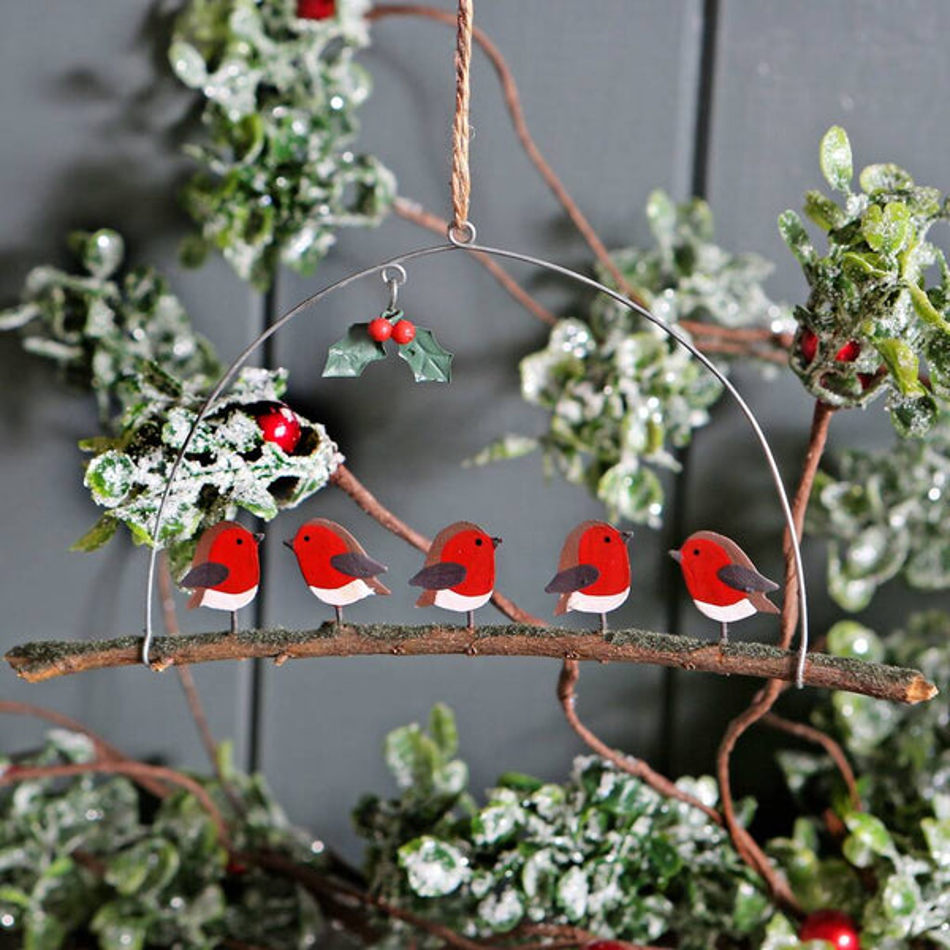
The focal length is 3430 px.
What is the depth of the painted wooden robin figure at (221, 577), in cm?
85.8
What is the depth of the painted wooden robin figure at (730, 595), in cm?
85.6
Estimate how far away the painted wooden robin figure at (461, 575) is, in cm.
85.7
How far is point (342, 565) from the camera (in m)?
0.862
